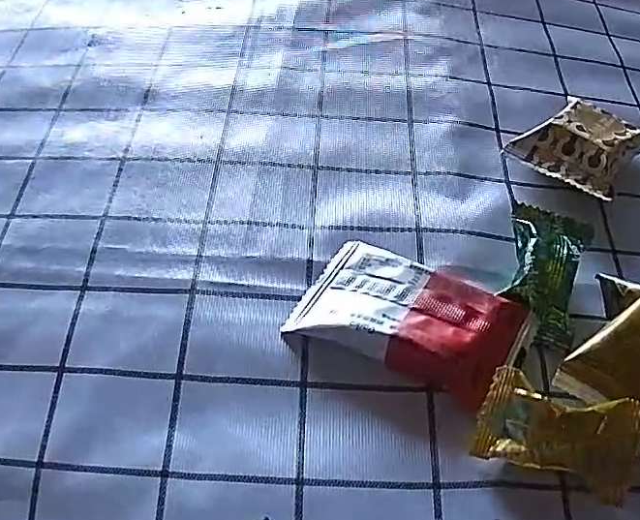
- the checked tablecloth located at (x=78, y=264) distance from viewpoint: 265 millimetres
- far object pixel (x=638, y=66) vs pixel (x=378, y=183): pixel (x=638, y=66)
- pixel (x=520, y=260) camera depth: 264 millimetres
